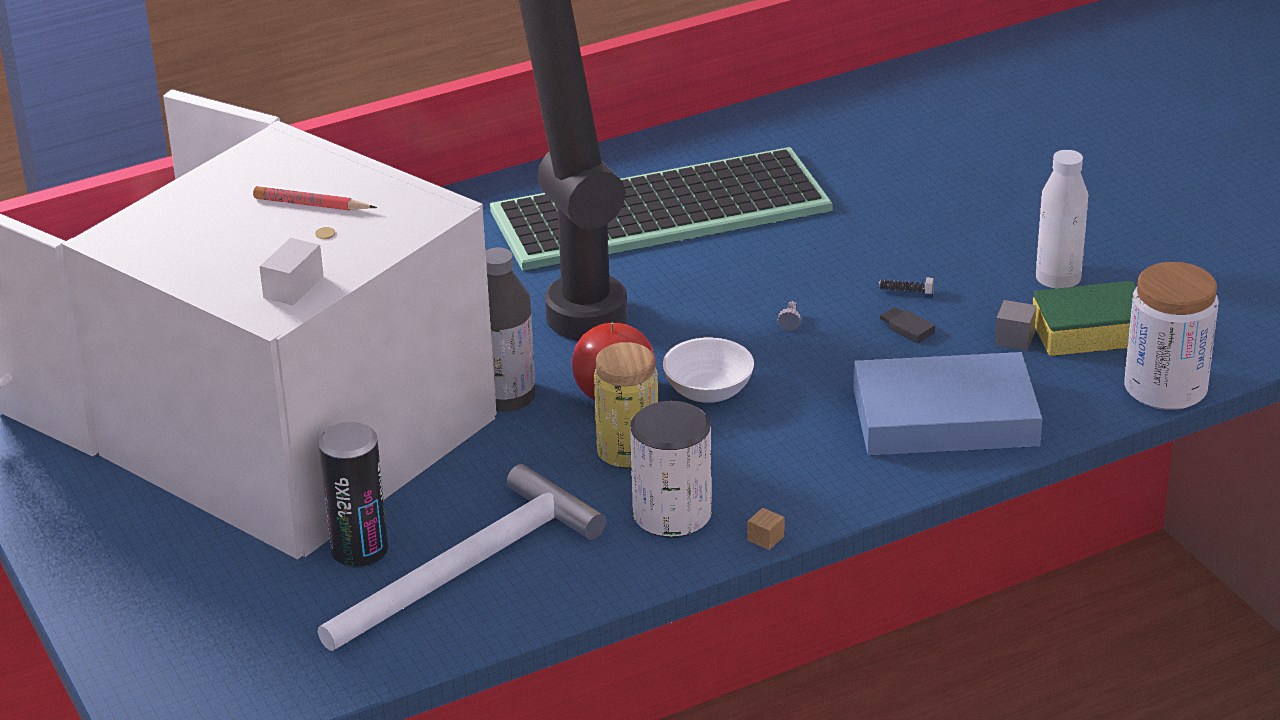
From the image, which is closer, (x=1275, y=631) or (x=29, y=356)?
(x=29, y=356)

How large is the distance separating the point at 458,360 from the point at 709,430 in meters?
0.274

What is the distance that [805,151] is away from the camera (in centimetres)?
301.5

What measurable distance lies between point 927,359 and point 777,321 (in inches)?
7.17

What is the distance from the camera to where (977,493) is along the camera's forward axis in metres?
2.492

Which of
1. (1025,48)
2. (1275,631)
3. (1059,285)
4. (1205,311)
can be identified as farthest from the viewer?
(1275,631)

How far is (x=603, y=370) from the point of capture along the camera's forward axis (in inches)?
97.19

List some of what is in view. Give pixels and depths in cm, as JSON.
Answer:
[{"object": "bolt", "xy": [909, 286], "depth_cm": 275.6}]

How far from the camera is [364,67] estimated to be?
516.1cm

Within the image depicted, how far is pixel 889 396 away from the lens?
2.555 m

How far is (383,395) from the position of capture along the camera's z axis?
2438 millimetres

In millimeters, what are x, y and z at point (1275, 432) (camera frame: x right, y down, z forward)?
(872, 99, 3587)

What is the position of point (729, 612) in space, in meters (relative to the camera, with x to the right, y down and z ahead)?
(0.122, 0.344, 3.557)

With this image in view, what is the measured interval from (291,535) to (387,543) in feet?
0.291

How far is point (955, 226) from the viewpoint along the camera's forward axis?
2874mm

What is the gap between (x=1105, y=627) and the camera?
3734mm

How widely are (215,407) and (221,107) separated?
1.259 feet

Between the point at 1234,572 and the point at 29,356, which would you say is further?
the point at 1234,572
